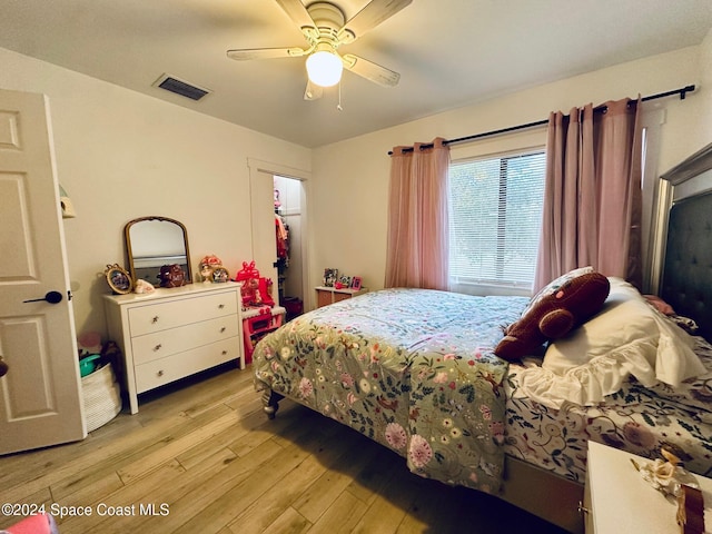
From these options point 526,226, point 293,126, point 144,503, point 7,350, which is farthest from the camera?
point 293,126

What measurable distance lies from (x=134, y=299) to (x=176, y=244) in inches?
30.8

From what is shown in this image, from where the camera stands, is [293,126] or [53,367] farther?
[293,126]

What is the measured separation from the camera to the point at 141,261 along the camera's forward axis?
2500mm

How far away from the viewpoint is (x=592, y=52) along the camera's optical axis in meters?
1.92

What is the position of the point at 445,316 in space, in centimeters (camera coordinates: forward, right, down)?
(190, 60, 33)

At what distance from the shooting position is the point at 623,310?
1.07m

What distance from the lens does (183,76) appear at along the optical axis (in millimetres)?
2164

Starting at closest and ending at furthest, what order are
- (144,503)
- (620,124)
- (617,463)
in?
(617,463), (144,503), (620,124)

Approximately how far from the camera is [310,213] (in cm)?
402

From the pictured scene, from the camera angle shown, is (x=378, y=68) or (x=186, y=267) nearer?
(x=378, y=68)

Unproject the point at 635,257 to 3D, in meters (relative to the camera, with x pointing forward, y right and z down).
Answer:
(1.97, 1.95, -0.07)

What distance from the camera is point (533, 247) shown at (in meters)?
2.50

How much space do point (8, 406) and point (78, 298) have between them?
2.61 ft

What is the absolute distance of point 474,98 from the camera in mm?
2568

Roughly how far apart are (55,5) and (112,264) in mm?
1663

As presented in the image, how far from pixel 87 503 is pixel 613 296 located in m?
2.63

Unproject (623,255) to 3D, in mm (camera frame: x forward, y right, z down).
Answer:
(1979, 1872, -82)

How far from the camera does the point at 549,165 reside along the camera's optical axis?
2.24m

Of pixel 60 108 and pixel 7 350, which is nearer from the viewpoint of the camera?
pixel 7 350

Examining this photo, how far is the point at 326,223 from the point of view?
3.89 meters

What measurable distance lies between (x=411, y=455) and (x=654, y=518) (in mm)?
778

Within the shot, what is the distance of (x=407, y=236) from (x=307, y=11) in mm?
2050
